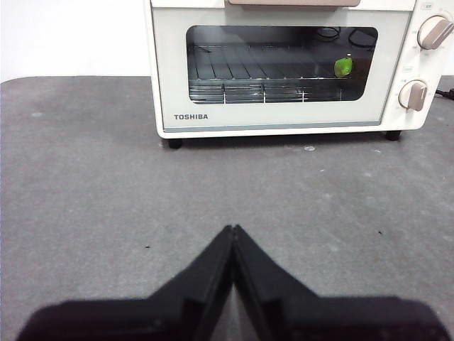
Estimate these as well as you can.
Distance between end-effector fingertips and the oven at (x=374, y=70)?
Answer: Distance is 362mm.
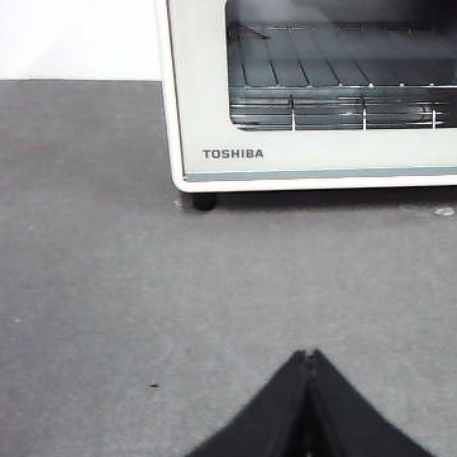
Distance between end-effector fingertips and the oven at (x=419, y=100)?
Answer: Distance is 320mm.
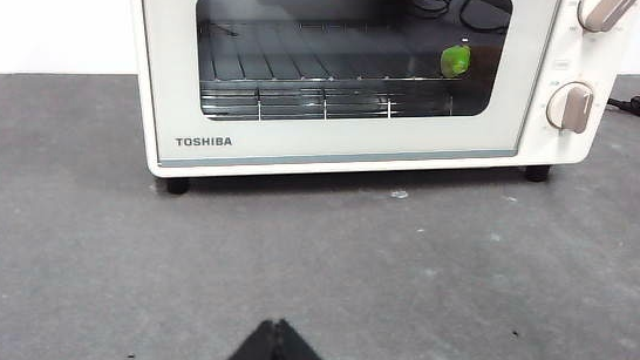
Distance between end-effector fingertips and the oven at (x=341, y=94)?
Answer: Distance is 311mm.
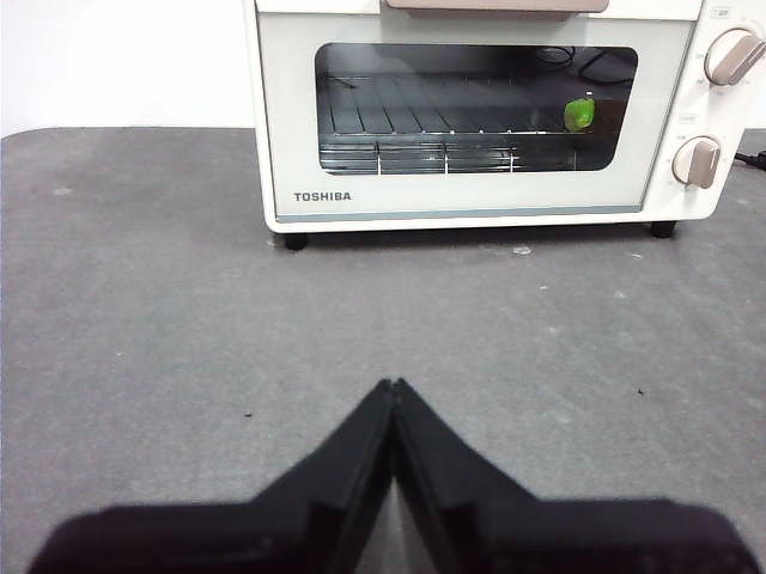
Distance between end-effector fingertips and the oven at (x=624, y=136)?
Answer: Distance is 361mm.
